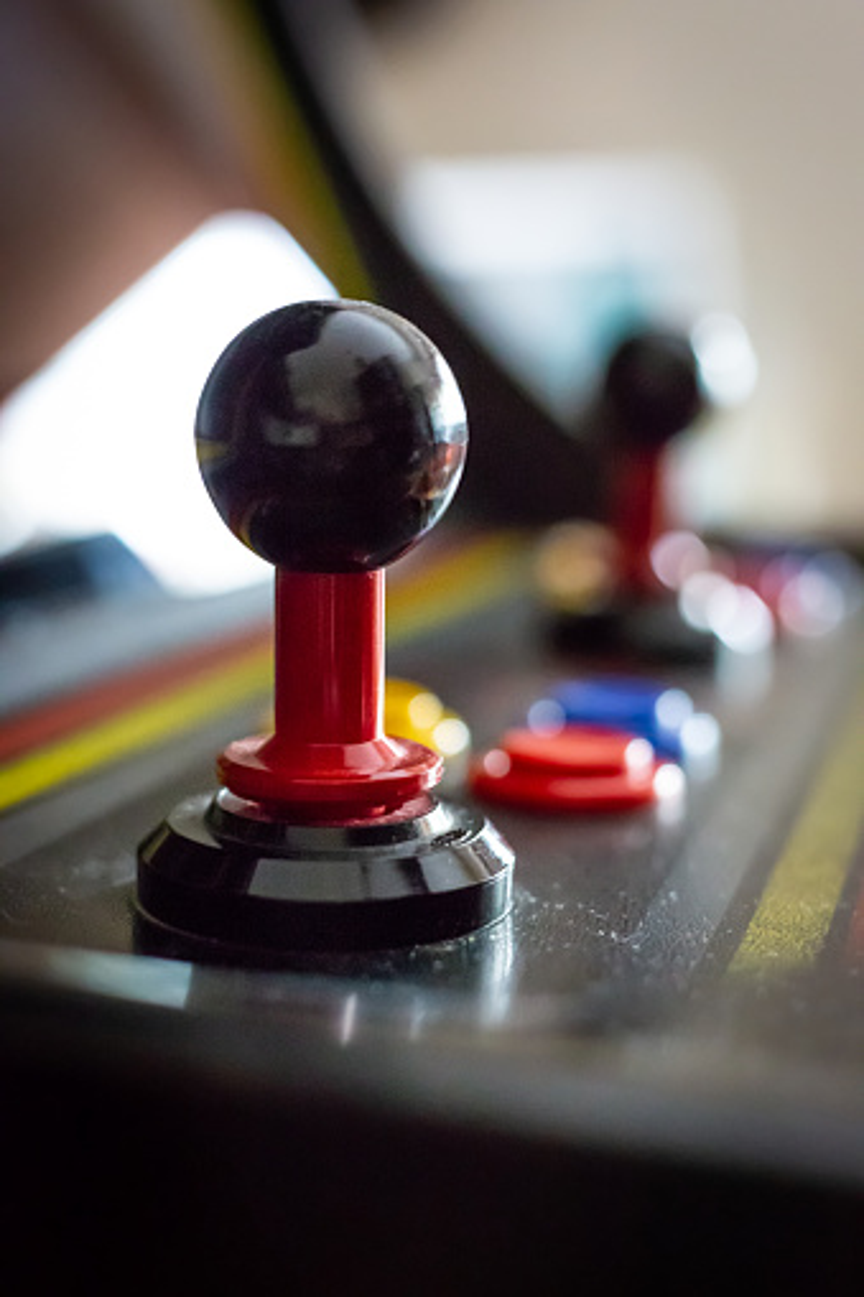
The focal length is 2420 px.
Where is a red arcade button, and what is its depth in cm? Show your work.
Pixel: (569, 770)
Opposite edges: (472, 770), (661, 765)
Span in the image = sqrt((661 - 472)^2 + (770 - 765)^2) = 189 px
Real span: about 3.0 cm
Distance from the camera = focal length * real span / span in the image = 2420 * 3.0 / 189 = 38.4 cm
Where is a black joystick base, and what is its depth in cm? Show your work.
Pixel: (319, 880)
Opposite edges: (138, 882), (511, 875)
Span in the image = sqrt((511 - 138)^2 + (882 - 875)^2) = 373 px
Real span: about 4.9 cm
Distance from the camera = focal length * real span / span in the image = 2420 * 4.9 / 373 = 31.8 cm
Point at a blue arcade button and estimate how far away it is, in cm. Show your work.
Pixel: (625, 709)
Opposite edges: (533, 704), (714, 727)
Span in the image = sqrt((714 - 533)^2 + (727 - 704)^2) = 182 px
Real span: about 3.3 cm
Distance from the camera = focal length * real span / span in the image = 2420 * 3.3 / 182 = 43.9 cm
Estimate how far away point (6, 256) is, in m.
0.47
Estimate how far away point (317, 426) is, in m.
0.31
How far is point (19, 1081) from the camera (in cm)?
28.3
